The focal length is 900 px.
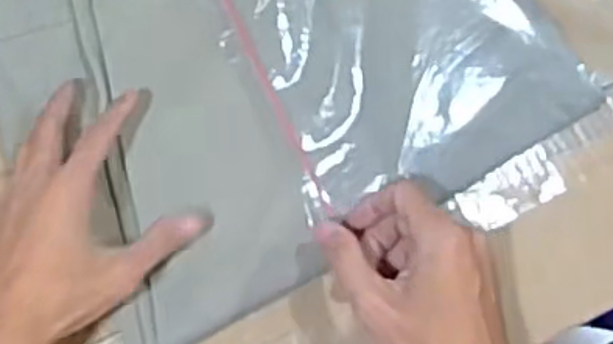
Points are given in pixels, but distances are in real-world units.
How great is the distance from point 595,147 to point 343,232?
0.664 ft

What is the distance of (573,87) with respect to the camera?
0.62 metres

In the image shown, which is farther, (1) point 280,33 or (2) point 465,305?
(1) point 280,33

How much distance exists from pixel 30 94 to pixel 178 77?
102mm

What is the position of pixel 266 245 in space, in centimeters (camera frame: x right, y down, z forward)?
(-2.6, 4.6, 58.5)

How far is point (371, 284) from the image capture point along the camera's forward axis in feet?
1.73

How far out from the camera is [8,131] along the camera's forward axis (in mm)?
605

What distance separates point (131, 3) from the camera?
629 mm

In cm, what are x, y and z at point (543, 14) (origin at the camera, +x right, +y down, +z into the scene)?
(16.5, -11.0, 63.8)

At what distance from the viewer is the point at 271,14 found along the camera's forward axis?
0.62 m

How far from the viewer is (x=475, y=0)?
0.62 metres

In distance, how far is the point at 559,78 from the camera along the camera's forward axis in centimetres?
62.0

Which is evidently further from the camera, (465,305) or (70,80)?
(70,80)

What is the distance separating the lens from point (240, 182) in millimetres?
596

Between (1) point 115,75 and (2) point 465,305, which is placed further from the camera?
(1) point 115,75

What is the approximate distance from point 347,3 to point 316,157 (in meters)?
0.11

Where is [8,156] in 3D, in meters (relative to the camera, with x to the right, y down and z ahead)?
(-0.204, -0.010, 0.608)

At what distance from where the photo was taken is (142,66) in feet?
2.03

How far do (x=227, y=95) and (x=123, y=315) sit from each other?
160 millimetres

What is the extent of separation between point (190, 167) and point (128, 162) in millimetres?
42

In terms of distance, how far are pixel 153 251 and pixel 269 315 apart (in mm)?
93
